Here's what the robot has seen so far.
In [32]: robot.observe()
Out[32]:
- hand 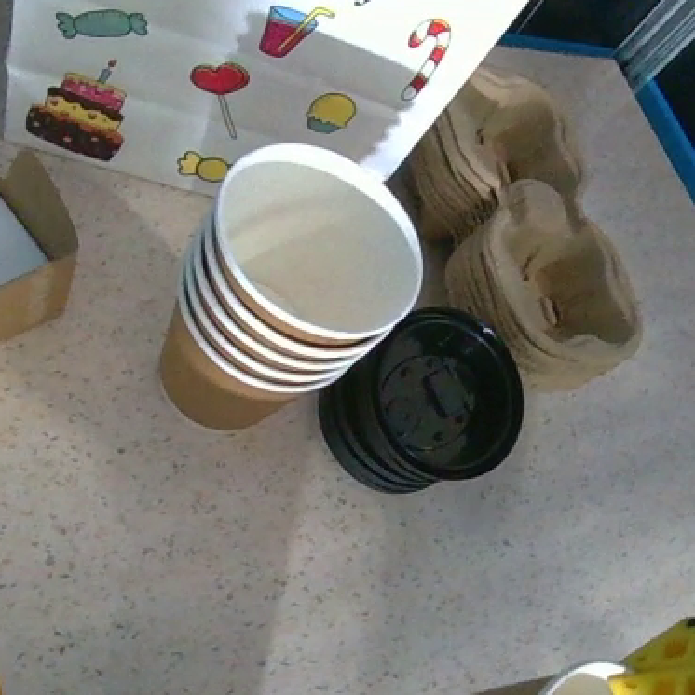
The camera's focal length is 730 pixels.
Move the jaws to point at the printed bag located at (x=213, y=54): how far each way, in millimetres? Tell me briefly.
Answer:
Correction is 71 millimeters to the left and 69 millimeters up.
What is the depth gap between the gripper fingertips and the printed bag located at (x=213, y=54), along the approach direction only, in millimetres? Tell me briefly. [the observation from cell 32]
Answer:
Roughly 322 millimeters.
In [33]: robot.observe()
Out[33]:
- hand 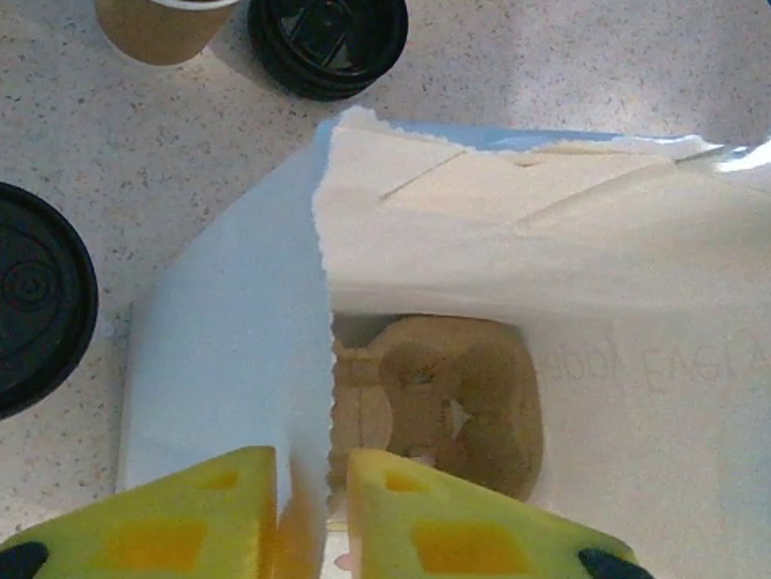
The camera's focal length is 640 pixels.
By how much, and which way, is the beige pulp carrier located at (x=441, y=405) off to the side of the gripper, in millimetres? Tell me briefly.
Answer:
Maybe 67 millimeters to the right.
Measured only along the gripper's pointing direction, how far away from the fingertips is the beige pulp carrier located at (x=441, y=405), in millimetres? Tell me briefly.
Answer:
About 187 millimeters along the axis.
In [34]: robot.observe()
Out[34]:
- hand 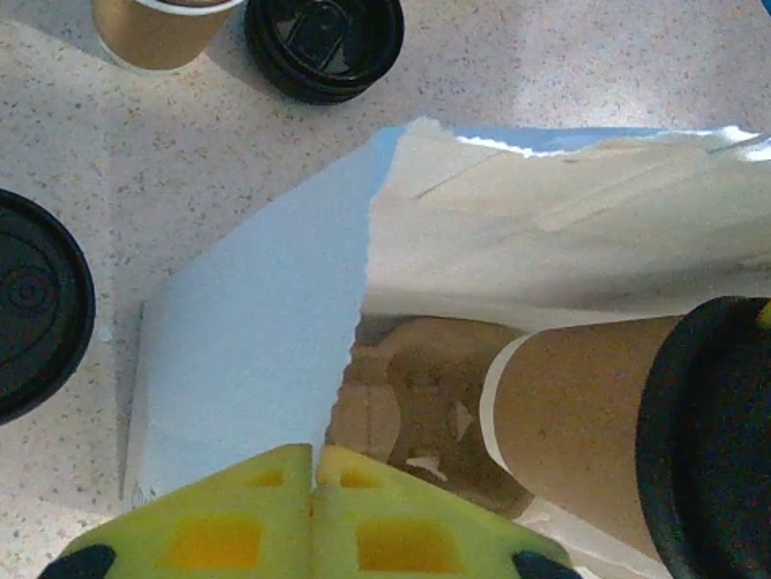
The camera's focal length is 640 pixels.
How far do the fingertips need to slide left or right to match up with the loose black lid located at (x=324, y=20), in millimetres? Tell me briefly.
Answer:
Estimate: 6 millimeters to the right.
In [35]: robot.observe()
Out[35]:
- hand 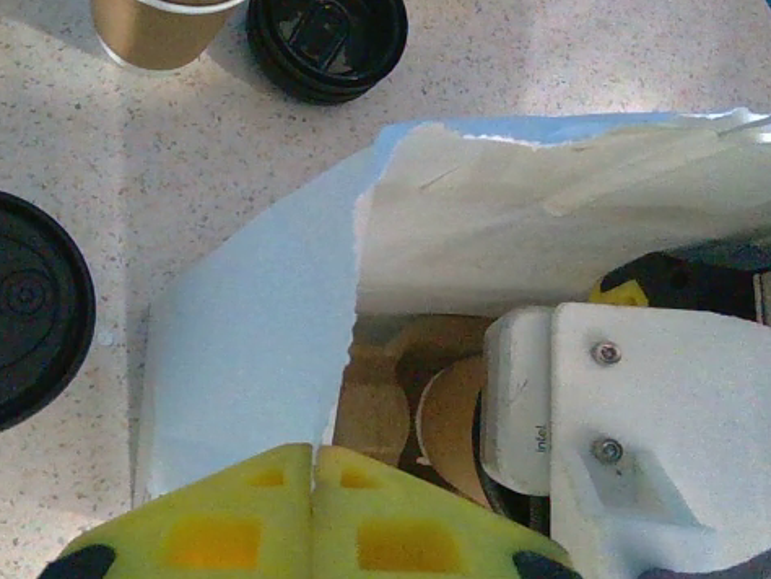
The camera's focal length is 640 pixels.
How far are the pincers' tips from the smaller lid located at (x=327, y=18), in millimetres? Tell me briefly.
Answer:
Estimated at 327 millimeters.
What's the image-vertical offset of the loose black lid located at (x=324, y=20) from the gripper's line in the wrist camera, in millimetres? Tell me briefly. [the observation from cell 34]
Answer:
A correction of 23 millimeters up.
